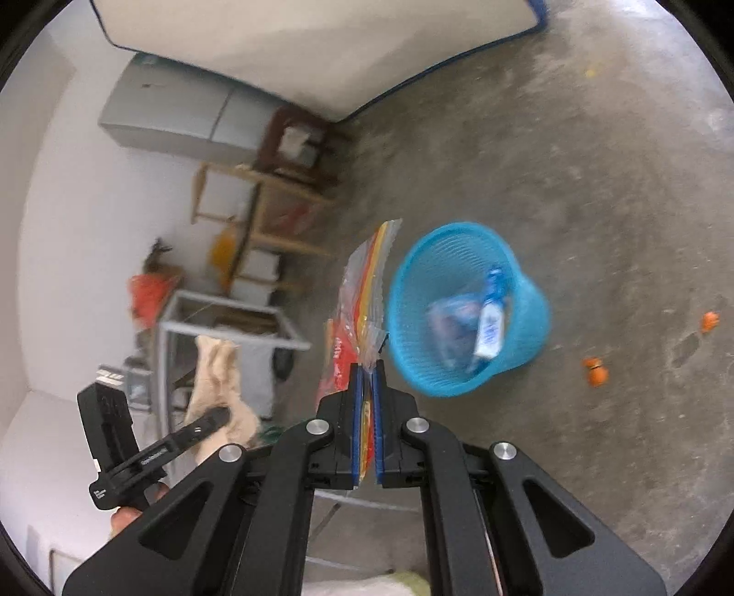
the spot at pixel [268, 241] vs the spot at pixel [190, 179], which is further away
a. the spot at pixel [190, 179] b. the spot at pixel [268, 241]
a.
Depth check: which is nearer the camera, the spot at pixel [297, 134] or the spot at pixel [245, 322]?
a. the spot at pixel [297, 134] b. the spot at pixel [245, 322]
a.
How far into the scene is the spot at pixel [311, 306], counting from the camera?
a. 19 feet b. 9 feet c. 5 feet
c.
